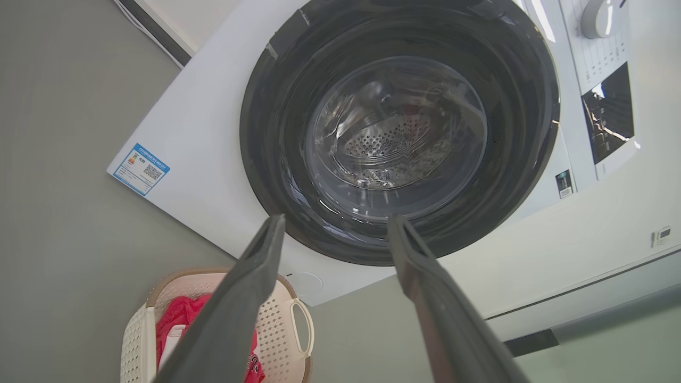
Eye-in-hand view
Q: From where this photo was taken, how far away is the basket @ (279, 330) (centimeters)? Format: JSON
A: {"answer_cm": 52.6}
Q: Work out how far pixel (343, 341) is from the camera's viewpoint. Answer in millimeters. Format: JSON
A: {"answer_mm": 791}
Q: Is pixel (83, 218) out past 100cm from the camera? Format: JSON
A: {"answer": false}
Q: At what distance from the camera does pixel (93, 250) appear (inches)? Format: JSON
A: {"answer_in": 16.8}
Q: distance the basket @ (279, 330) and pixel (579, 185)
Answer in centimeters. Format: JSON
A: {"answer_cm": 64.6}
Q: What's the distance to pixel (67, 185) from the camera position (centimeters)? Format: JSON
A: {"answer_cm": 44.3}
